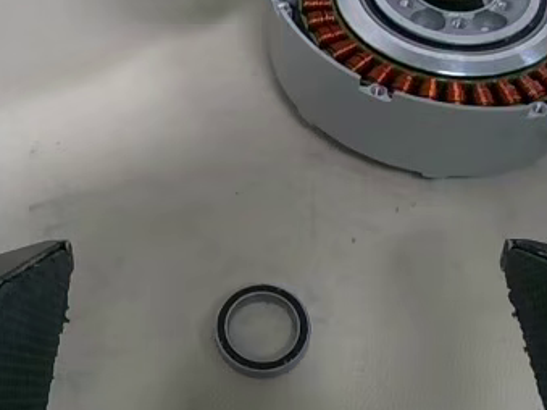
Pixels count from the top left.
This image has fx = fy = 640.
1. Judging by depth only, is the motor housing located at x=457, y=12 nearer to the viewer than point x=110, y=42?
yes
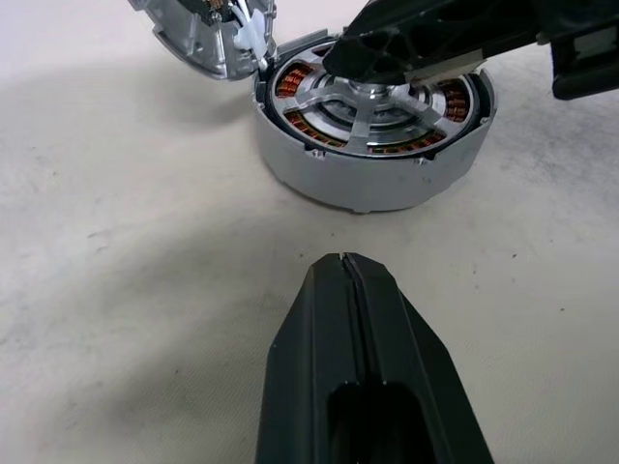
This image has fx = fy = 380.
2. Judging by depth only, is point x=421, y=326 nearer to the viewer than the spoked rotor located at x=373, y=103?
yes
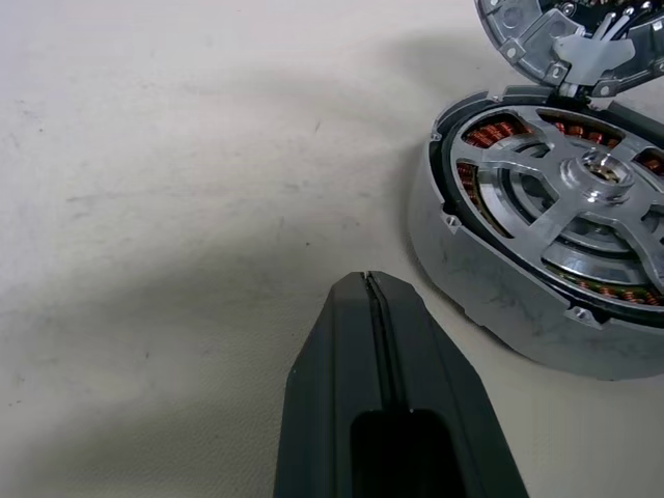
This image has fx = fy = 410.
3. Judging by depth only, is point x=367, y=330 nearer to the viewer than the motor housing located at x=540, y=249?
yes
